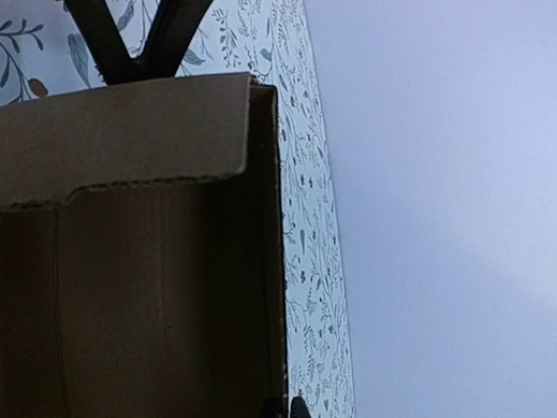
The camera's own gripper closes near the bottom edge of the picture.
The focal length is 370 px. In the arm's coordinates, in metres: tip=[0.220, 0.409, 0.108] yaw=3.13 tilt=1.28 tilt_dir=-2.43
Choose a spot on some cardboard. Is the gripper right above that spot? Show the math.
Cardboard: at (110, 313)
Spot straight below the gripper: (79, 376)
Error right in the image ≈ 0.006 m
Error up in the image ≈ 0.027 m
Image right, in the arm's axes = (cos(yaw), sin(yaw)) = (cos(3.13), sin(3.13)) = (-1.000, 0.012)
Image up, in the arm's axes = (-sin(yaw), cos(yaw)) = (-0.012, -1.000)
Move = error right * image right + error up * image up = 0.006 * (-1.000, 0.012) + 0.027 * (-0.012, -1.000) = (-0.006, -0.027) m
New position = tip + move = (0.220, 0.409) + (-0.006, -0.027) = (0.214, 0.382) m
Length of the move = sqrt((-0.006)^2 + (-0.027)^2) = 0.028 m
Lined up (within 0.02 m)? 0.028 >= 0.02, so no
